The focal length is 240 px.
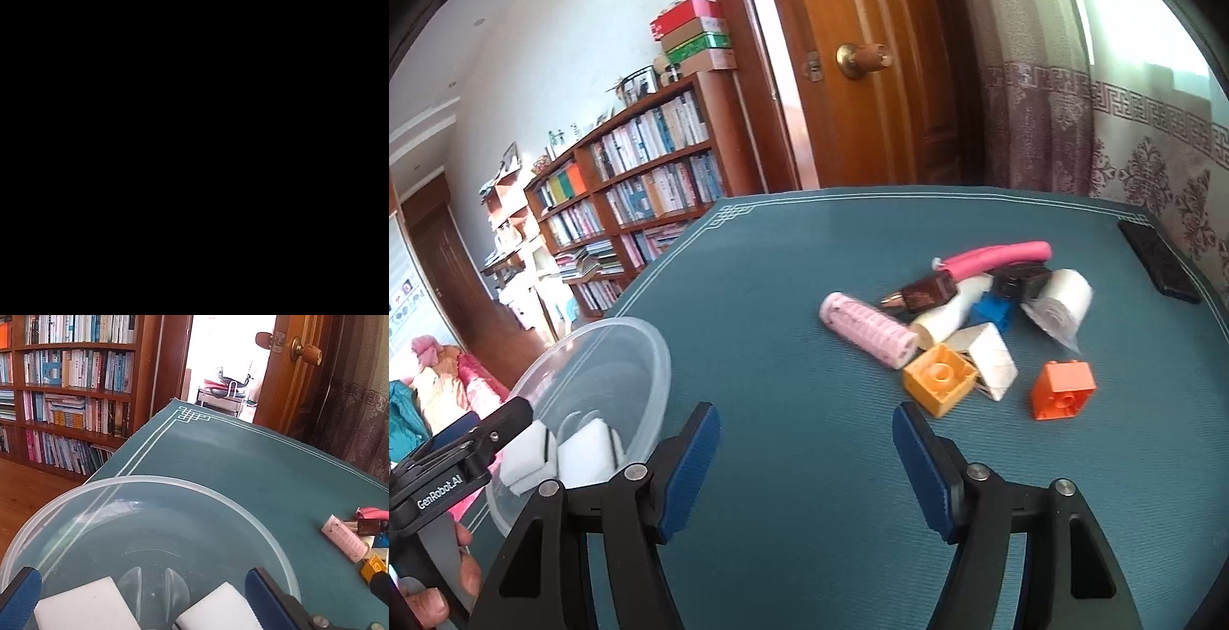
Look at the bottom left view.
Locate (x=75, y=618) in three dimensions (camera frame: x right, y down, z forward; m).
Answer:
(-0.067, 0.086, 0.111)

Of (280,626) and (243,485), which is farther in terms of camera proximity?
(243,485)

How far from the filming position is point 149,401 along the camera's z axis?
1214mm

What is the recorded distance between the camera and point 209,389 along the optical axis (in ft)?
9.65

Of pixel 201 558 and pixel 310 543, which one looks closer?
pixel 201 558

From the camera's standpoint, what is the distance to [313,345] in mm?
634

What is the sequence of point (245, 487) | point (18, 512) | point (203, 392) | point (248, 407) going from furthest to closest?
1. point (248, 407)
2. point (203, 392)
3. point (18, 512)
4. point (245, 487)

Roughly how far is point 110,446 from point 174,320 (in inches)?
29.94

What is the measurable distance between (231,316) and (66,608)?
11.839 ft

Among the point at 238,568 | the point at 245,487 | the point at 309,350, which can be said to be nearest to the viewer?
the point at 238,568

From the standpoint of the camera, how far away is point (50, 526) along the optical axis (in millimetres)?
171

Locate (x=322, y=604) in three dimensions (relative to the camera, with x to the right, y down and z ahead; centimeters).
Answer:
(13.8, 12.4, 19.3)

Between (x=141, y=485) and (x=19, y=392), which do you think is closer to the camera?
(x=141, y=485)

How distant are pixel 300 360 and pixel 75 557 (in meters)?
0.71

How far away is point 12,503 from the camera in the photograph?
3.493 feet

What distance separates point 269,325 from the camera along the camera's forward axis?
2820mm

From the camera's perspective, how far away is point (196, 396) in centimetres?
307.4

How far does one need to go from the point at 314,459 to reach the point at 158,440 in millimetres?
335

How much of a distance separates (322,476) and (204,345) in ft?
9.86

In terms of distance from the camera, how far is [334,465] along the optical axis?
0.49 m

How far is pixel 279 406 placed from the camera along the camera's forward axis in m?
0.62

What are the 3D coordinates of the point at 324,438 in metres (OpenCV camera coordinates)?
(0.529, -0.145, 0.869)

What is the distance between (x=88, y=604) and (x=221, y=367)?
302.7 cm
